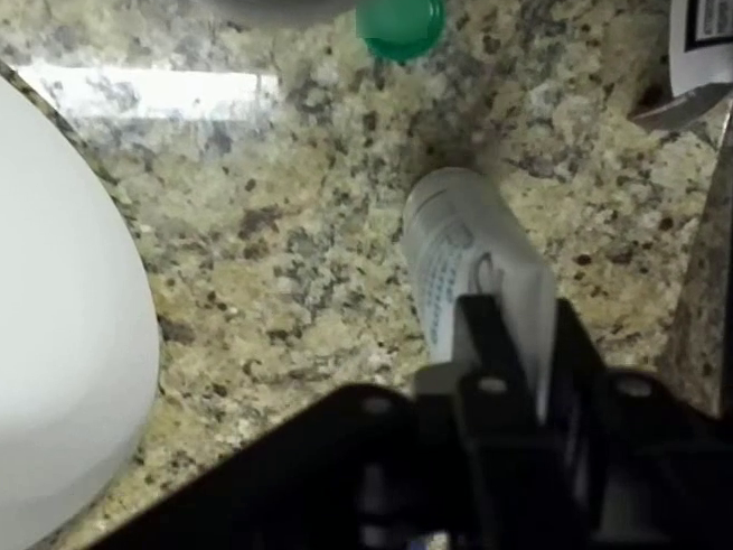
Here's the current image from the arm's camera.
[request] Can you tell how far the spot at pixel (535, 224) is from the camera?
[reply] About 13.4 inches from the camera.
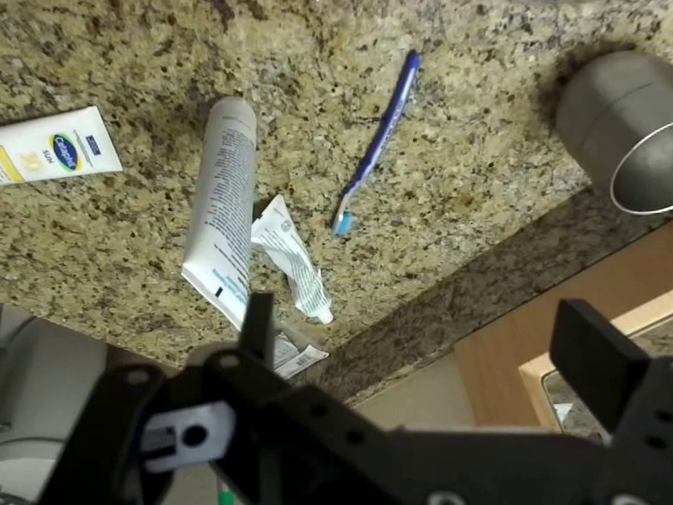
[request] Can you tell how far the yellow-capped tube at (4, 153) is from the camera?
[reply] About 15.4 inches from the camera.
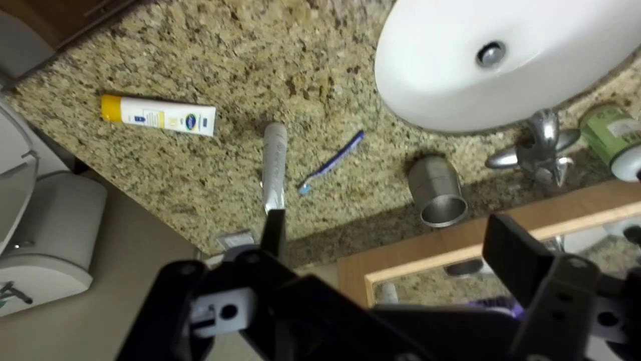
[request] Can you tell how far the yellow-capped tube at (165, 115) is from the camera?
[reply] About 22.5 inches from the camera.
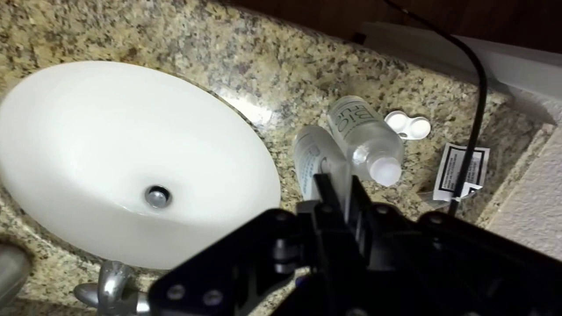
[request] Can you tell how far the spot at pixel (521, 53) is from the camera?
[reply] About 18.2 inches from the camera.
